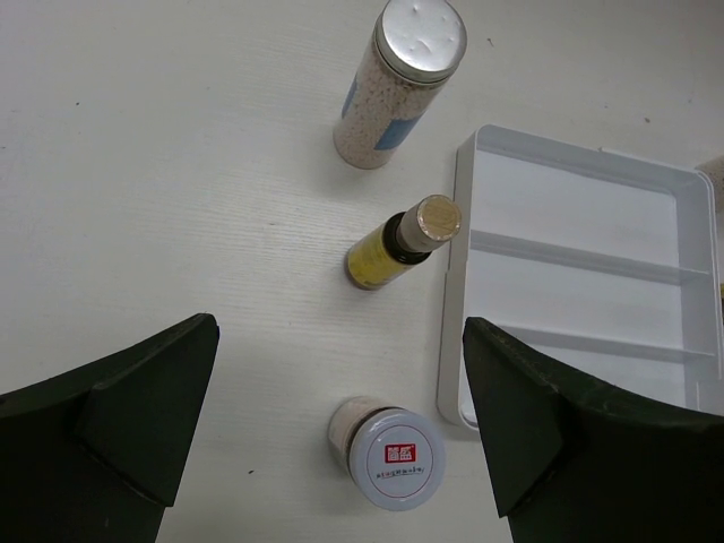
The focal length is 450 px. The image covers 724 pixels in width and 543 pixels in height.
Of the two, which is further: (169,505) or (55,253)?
(55,253)

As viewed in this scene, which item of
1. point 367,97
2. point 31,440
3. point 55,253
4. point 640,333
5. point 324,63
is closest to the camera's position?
point 31,440

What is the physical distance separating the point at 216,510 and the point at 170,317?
0.15 m

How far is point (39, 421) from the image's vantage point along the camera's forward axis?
0.07 metres

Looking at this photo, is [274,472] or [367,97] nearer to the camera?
[367,97]

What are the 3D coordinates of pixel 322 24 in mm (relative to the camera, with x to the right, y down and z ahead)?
(-29, -241, 422)

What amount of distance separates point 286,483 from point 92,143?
0.32m

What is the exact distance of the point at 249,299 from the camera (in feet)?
1.20

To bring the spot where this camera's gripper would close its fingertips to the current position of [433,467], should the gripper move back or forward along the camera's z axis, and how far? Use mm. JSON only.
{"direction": "forward", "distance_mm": 134}

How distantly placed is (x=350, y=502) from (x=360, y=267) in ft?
0.63

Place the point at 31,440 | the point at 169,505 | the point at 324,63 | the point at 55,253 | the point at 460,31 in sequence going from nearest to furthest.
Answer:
the point at 31,440, the point at 169,505, the point at 460,31, the point at 55,253, the point at 324,63

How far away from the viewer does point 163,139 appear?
36.9 cm

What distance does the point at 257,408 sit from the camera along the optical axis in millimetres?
354

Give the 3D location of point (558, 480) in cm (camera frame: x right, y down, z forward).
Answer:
(3.8, 3.8, 8.1)

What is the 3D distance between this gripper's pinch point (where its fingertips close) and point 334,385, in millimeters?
234

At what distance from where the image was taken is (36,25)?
0.36 meters

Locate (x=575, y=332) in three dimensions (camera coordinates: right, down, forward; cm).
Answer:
(21.4, 5.4, 42.6)

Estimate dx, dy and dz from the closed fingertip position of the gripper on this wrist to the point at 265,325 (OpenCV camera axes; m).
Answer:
(-0.067, 0.024, 0.216)

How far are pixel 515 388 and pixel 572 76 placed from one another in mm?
497

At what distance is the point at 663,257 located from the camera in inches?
18.48

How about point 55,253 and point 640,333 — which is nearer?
point 55,253

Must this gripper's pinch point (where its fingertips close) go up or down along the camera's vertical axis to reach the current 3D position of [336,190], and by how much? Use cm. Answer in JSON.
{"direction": "up", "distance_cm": 9.3}

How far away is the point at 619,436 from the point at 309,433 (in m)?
0.33

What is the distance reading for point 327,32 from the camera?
16.59 inches

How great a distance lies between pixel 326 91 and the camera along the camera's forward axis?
41.1 cm

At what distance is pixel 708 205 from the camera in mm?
460

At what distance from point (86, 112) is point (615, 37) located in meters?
0.56
